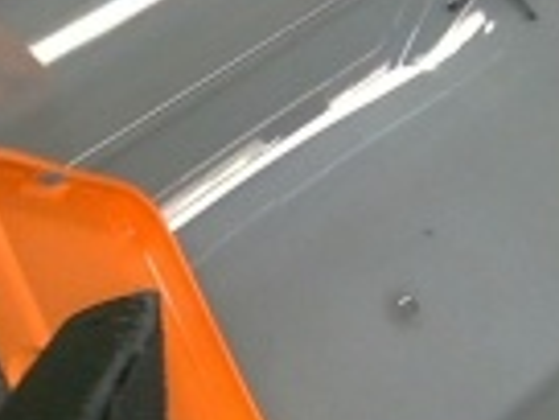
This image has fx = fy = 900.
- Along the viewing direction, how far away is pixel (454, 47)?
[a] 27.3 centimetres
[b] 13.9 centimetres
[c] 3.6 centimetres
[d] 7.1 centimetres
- a
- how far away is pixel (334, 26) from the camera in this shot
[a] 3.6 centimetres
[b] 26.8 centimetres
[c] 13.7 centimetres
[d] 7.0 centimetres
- b
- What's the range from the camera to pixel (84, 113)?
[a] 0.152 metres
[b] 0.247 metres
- b
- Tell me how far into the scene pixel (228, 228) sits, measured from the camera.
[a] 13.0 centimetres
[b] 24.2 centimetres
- b
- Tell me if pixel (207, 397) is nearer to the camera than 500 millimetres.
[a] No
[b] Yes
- b
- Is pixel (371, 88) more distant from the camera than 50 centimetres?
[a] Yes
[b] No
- b
